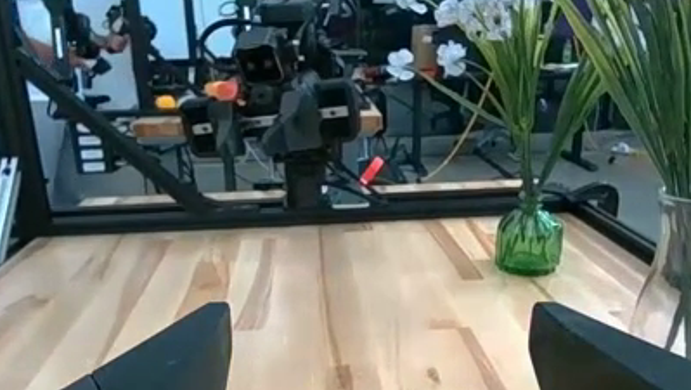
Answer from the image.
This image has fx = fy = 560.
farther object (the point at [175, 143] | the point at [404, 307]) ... the point at [175, 143]
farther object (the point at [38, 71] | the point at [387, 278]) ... the point at [38, 71]
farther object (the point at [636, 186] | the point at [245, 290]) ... the point at [636, 186]
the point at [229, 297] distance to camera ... 55.1 cm
